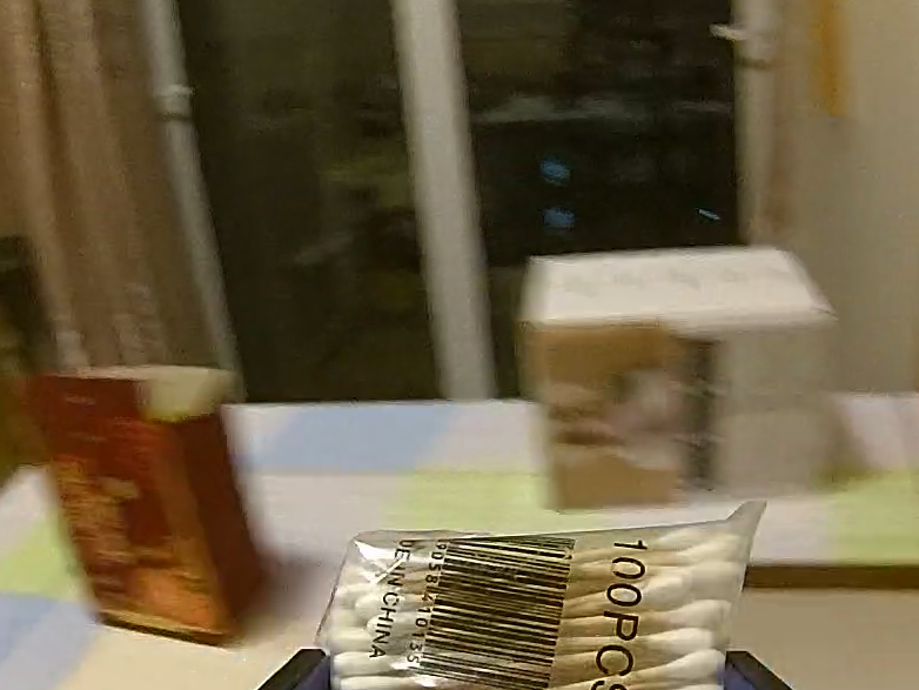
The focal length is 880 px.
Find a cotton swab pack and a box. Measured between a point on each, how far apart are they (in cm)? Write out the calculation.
Cotton swab pack: at (563, 661), depth: about 13.4 cm
Box: at (681, 374), depth: about 52.7 cm
Offset in the image plane: about 12.1 cm
Depth offset = 52.7 - 13.4 = 39.3 cm
Total distance = sqrt(offset in the image plane^2 + depth offset^2) = sqrt(12.1^2 + 39.3^2) = 41.1 cm
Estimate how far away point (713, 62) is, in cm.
152.3
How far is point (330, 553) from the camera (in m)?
0.558
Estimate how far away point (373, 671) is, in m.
0.134
